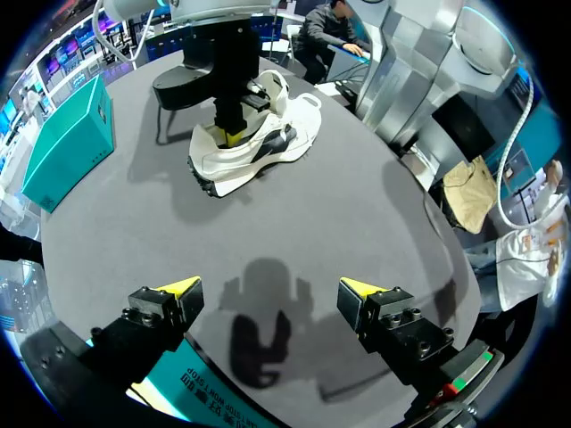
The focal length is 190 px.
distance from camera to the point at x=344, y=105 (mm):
846
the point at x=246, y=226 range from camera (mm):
299
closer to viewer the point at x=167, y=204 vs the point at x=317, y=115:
point at x=167, y=204
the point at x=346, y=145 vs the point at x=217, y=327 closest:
point at x=217, y=327
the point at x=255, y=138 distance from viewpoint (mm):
258
